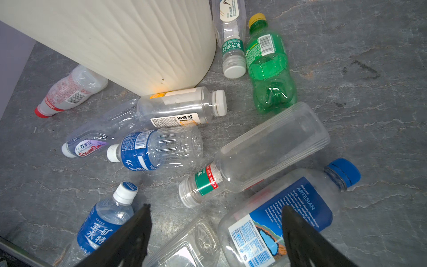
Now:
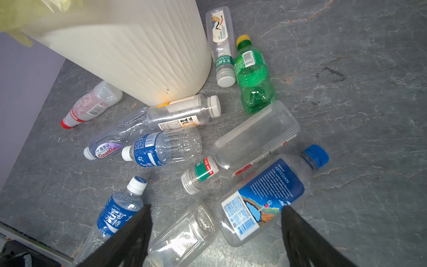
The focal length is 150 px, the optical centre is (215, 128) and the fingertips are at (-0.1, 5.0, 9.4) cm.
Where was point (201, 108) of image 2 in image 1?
[203, 104]
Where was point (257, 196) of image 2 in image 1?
[274, 223]
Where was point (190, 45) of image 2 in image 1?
[192, 23]
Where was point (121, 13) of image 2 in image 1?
out of view
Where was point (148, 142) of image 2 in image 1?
[138, 142]
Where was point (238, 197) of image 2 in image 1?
[249, 223]
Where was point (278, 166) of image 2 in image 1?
[301, 188]
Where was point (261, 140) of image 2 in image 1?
[277, 149]
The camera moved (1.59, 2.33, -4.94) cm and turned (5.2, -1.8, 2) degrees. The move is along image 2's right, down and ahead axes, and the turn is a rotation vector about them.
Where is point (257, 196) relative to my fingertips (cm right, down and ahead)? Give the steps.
Same point in image 1: (274, 223)
Lens distortion: small
Without the rotation = (274, 223) rotated by (-5.2, 1.8, -2) degrees = (287, 242)
Shift in y = 242 - 196 = 46 px
Pixels from centre = 242 - 128 = 114 px
Depth = (focal length · move down - pixels from centre · move ahead) / shift = (150 · 2.33 - 114 · (-4.94)) / 46 = (349.5 - (-563.16)) / 46 = 912.66 / 46 = 19.8 cm
Right of the camera ≈ 5.5 cm
Down from the camera ≈ 8.4 cm
From the fingertips = (right, down, depth) - fingertips = (5.5, 8.4, 19.8) - (-0.1, 5.0, 9.4) = (5.6, 3.4, 10.4) cm
Is that point where the fingertips would close? no
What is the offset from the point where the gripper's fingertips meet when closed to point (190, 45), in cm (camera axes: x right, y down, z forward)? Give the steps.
Same point in image 1: (192, 23)
Lens distortion: small
Without the rotation = (192, 23) rotated by (-5.2, 1.8, -2) degrees = (195, 43)
Shift in x = 195 - 190 = 5 px, too small to triangulate
Depth by eye ≈ 26.6 cm
Right of the camera ≈ -4.6 cm
Down from the camera ≈ -13.7 cm
From the fingertips = (right, down, depth) - fingertips = (-4.6, -13.7, 26.6) - (-0.1, 5.0, 9.4) = (-4.5, -18.7, 17.2) cm
Is that point where the fingertips would close? no
